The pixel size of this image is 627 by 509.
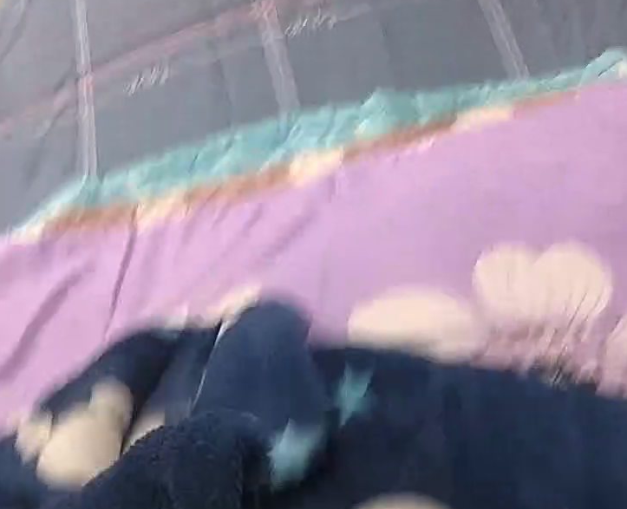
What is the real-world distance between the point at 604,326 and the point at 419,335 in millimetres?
107

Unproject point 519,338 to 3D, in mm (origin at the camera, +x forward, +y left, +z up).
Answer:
(263, -109, -39)

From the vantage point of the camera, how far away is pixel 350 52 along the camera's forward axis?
0.682 meters

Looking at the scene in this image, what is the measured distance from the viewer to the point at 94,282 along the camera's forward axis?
0.569 meters

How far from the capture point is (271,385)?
240 mm

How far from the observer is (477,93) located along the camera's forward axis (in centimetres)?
63.9

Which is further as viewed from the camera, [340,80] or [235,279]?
[340,80]

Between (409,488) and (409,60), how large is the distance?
59.9cm

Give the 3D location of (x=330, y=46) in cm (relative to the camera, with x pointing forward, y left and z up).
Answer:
(68.7, -3.3, 28.3)

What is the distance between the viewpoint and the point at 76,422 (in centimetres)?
26.9

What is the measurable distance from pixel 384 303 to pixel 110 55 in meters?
0.665

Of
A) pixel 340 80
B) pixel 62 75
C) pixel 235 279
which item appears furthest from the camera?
pixel 62 75

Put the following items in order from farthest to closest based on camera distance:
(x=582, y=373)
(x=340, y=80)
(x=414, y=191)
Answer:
(x=340, y=80) → (x=414, y=191) → (x=582, y=373)

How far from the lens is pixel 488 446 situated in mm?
192

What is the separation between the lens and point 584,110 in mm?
419

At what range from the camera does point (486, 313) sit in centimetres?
28.5

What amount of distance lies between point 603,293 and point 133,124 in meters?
0.656

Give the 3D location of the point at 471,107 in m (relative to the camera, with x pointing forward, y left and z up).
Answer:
(0.619, -0.196, 0.184)

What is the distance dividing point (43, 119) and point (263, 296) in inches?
22.85

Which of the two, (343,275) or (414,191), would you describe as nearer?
(343,275)

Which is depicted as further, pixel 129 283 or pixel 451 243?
pixel 129 283

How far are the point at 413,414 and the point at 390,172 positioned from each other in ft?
1.084

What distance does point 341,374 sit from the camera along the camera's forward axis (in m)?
0.240
